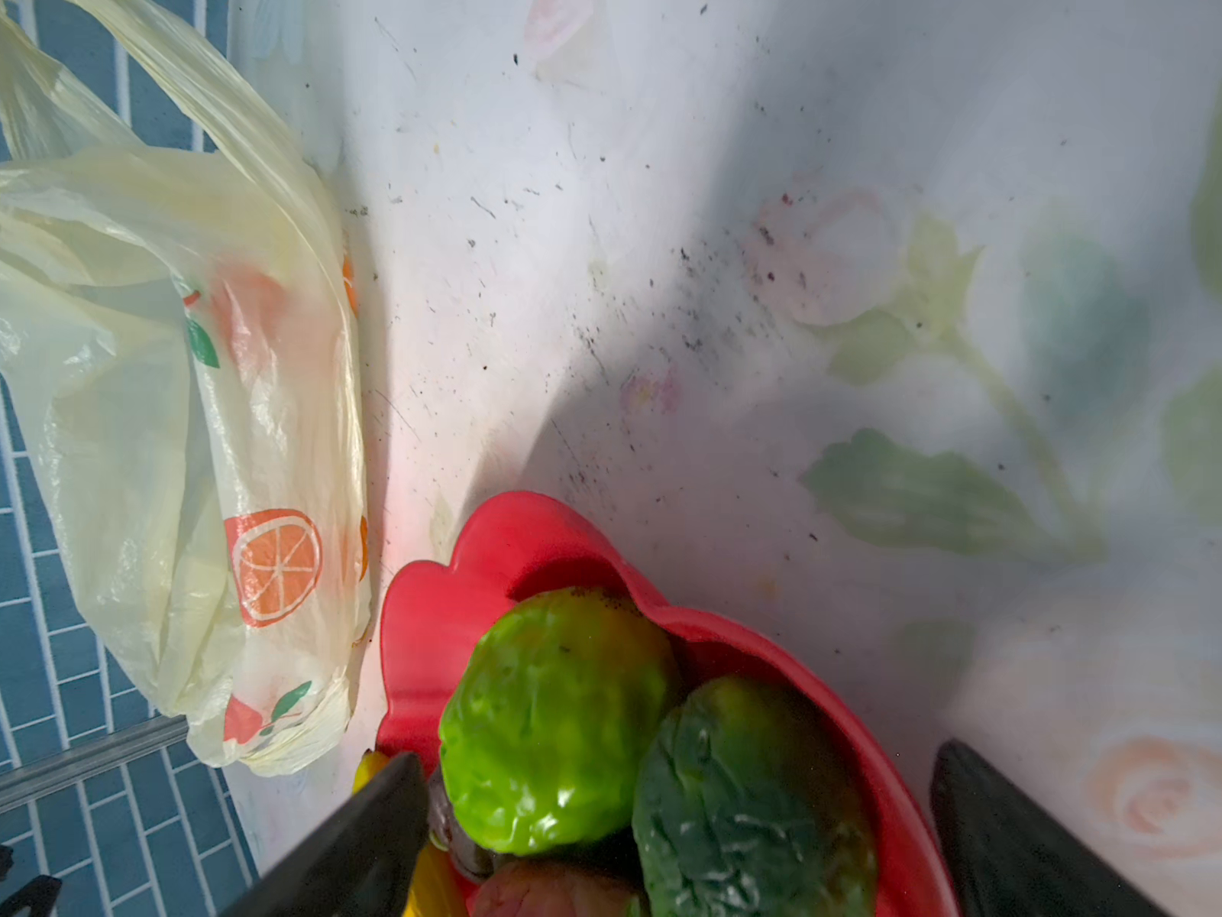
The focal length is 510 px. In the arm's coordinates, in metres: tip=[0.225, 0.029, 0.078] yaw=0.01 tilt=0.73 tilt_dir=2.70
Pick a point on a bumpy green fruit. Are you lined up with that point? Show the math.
Bumpy green fruit: at (566, 695)
Going straight down, the gripper lands at: (720, 717)
Gap right in the picture ~ -0.040 m
Gap up in the picture ~ -0.008 m (measured in the arm's xy plane; from this camera angle, the point appears above the landing spot)
Picture right, in the arm's axes = (cos(yaw), sin(yaw)) = (cos(0.01), sin(0.01)) = (1.000, 0.010)
Picture up, in the arm's axes = (-sin(yaw), cos(yaw)) = (-0.010, 1.000)
Move = gap right * picture right + gap up * picture up = -0.040 * (1.000, 0.010) + (-0.008) * (-0.010, 1.000) = (-0.040, -0.008) m
Goal = tip + move = (0.225, 0.029) + (-0.040, -0.008) = (0.185, 0.021) m
Length of the move = sqrt((-0.040)**2 + (-0.008)**2) = 0.041 m
Lined up (within 0.02 m)? 0.041 >= 0.02, so no
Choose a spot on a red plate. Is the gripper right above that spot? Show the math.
Red plate: at (531, 549)
Going straight down, the gripper lands at: (720, 717)
Gap right in the picture ~ -0.076 m
Gap up in the picture ~ 0.017 m
Picture right, in the arm's axes = (cos(yaw), sin(yaw)) = (cos(0.01), sin(0.01)) = (1.000, 0.010)
Picture up, in the arm's axes = (-sin(yaw), cos(yaw)) = (-0.010, 1.000)
Move = gap right * picture right + gap up * picture up = -0.076 * (1.000, 0.010) + 0.017 * (-0.010, 1.000) = (-0.076, 0.016) m
Goal = tip + move = (0.225, 0.029) + (-0.076, 0.016) = (0.149, 0.045) m
Length of the move = sqrt((-0.076)**2 + 0.016**2) = 0.078 m
Lined up (within 0.02 m)? 0.078 >= 0.02, so no
